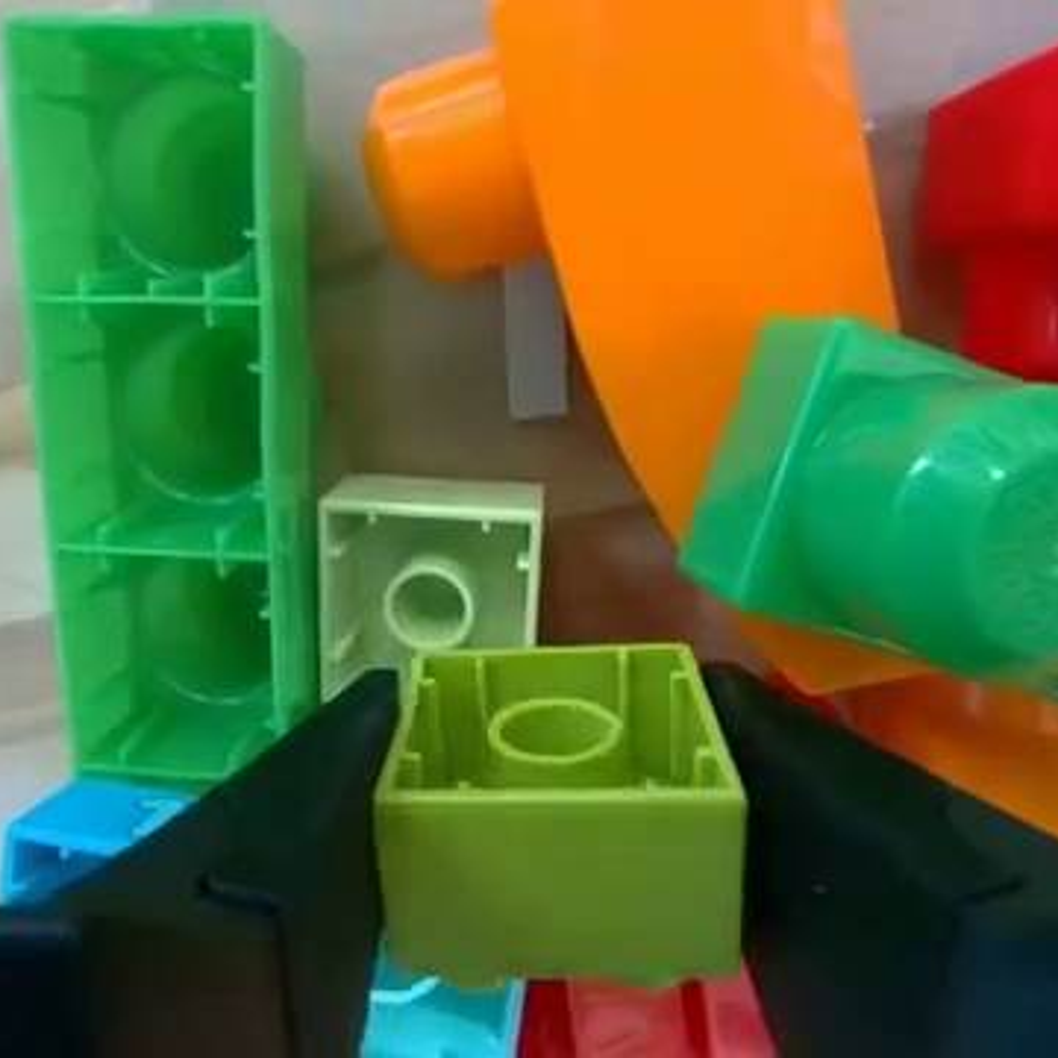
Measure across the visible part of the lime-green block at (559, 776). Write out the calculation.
Actual size ≈ 3.4 cm
Edge pixels: (558, 651), (563, 977)
Size in pixels = √((563 - 558)² + (977 - 651)²) = 326 px
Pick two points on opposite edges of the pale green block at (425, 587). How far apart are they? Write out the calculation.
Actual size ≈ 3.0 cm
Edge pixels: (321, 587), (536, 587)
Size in pixels = 536 - 321 = 215 px
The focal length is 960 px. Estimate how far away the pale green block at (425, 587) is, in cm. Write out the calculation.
Depth = focal length × actual size / size in pixels = 960 × 3.0 / 215 = 13.4 cm
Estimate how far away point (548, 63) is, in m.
0.11
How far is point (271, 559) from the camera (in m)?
0.12
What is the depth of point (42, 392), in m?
0.12
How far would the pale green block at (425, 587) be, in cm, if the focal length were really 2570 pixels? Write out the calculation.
Depth = focal length × actual size / size in pixels = 2570 × 3.0 / 215 = 35.9 cm
